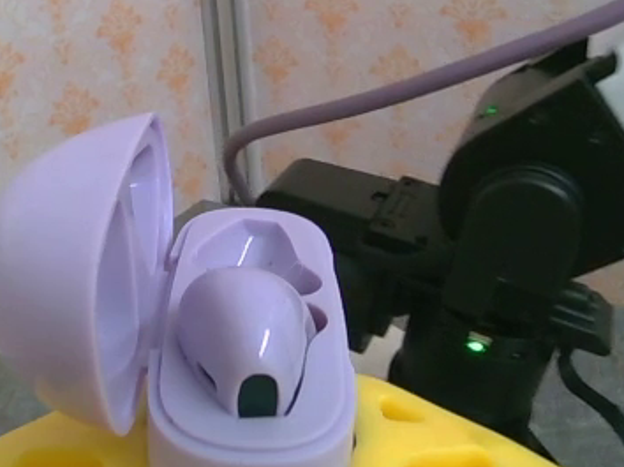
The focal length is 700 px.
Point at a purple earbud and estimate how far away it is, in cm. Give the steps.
Position in the image: (245, 328)
Endpoints: (222, 404), (261, 270)
Size in the image = sqrt((261 - 222)^2 + (404 - 270)^2) = 140 px
Actual size ≈ 1.3 cm
Depth = focal length * actual size / size in the image = 700 * 1.3 / 140 = 6.5 cm
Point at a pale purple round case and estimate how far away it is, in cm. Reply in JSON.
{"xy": [85, 272], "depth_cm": 5.8}
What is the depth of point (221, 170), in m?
0.826
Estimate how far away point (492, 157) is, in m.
0.216
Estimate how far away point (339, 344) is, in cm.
7.2
